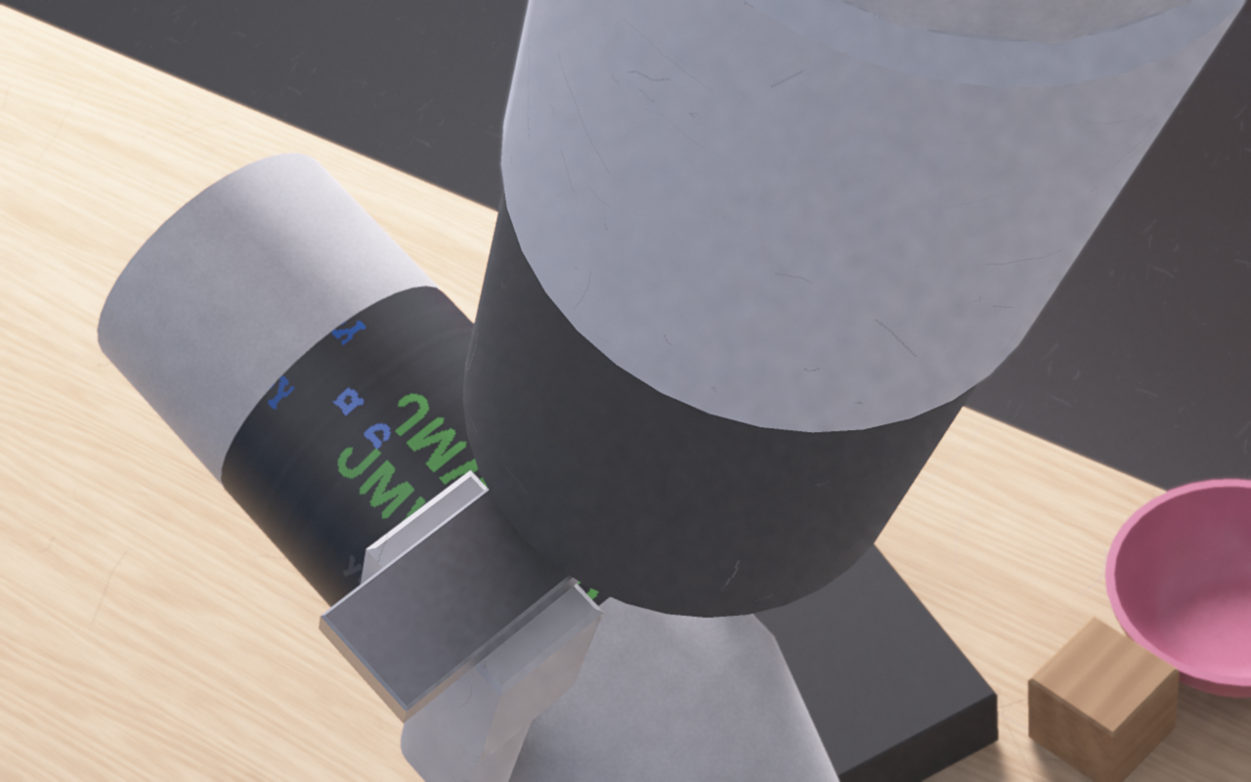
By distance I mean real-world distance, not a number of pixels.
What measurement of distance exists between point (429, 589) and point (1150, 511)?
45.8cm

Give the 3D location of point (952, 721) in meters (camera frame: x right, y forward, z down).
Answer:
(0.102, 0.691, 0.103)

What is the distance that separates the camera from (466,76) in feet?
6.82

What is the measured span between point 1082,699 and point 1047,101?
496mm

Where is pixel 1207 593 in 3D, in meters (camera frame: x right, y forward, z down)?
(0.193, 0.735, 0.067)

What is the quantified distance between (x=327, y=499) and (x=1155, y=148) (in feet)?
5.12

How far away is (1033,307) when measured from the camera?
10.30 inches

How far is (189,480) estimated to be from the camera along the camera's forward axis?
84.1cm

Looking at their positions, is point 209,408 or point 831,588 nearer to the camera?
point 209,408

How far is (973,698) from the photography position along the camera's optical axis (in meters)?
0.69

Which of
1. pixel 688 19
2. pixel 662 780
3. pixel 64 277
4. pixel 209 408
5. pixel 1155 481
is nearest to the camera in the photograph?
pixel 688 19

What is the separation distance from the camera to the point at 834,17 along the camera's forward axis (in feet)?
0.67

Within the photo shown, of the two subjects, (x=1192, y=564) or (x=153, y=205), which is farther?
(x=153, y=205)

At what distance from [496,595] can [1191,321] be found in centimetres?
149.2

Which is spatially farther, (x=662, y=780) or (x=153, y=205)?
(x=153, y=205)

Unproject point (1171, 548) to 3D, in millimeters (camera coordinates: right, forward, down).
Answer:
(182, 739, 53)

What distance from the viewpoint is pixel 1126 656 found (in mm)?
688

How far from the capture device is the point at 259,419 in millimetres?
427

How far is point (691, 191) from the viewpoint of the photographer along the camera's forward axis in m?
0.23

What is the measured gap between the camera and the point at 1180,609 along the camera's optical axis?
733mm

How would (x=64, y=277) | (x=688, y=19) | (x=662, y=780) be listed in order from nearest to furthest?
(x=688, y=19) < (x=662, y=780) < (x=64, y=277)

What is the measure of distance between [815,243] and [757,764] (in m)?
0.19

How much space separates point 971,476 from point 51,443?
35.6cm
